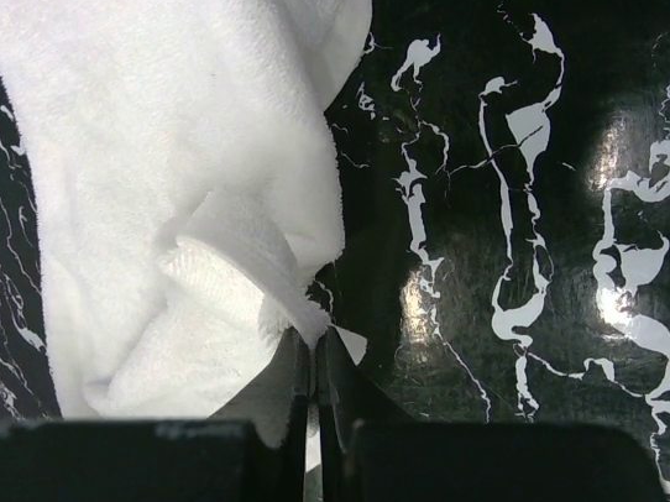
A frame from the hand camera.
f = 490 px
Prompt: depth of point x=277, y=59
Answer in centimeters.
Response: around 17 centimeters

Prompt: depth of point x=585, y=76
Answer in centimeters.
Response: around 16 centimeters

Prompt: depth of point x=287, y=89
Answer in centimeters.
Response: around 18 centimeters

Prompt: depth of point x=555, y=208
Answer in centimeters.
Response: around 18 centimeters

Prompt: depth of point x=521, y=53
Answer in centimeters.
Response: around 17 centimeters

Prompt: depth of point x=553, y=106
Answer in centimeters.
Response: around 17 centimeters

